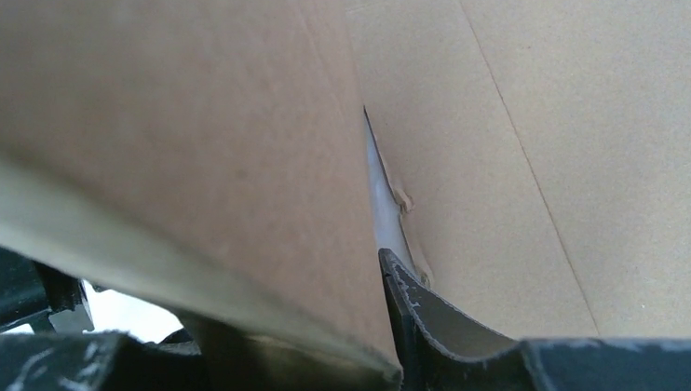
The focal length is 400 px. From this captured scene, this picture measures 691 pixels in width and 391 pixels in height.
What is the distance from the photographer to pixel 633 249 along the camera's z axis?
15.5 centimetres

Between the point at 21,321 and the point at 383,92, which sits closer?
the point at 21,321

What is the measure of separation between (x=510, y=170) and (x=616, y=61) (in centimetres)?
6.7

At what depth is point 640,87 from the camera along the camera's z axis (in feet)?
0.551

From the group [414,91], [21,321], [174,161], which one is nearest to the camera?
[174,161]

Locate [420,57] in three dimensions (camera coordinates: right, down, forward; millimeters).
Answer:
(36, -67, 194)

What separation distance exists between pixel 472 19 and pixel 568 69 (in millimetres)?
50

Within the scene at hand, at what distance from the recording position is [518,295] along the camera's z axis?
0.526 feet

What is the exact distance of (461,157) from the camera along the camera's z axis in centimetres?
17.8

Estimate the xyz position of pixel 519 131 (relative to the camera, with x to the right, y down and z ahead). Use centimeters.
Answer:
(7.7, -2.8, 17.5)

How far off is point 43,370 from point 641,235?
0.187m

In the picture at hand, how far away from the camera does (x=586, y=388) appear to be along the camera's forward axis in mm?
31

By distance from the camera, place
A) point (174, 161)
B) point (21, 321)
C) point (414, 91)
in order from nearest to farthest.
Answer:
point (174, 161) < point (21, 321) < point (414, 91)

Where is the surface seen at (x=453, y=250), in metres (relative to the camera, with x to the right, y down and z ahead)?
(0.046, 0.024, 0.170)

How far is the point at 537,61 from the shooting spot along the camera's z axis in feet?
0.592

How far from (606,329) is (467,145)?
9.1 centimetres

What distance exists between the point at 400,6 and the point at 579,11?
83mm

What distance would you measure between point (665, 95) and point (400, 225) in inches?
4.88

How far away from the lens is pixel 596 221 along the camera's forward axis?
160 millimetres

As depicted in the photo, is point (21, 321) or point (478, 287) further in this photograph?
point (478, 287)

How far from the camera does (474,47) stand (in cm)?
18.9

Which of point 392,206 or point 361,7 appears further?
point 361,7

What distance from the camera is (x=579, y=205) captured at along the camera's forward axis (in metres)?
0.163
